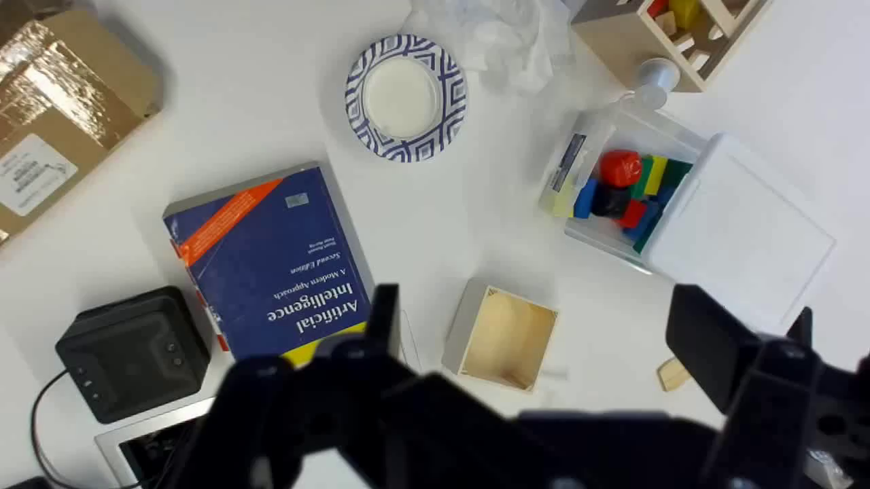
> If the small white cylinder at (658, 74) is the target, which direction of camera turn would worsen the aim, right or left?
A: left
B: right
A
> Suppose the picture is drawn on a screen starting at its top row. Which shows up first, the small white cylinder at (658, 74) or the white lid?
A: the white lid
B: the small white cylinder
B
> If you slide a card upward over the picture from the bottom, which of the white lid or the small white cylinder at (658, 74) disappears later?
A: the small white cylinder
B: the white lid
A
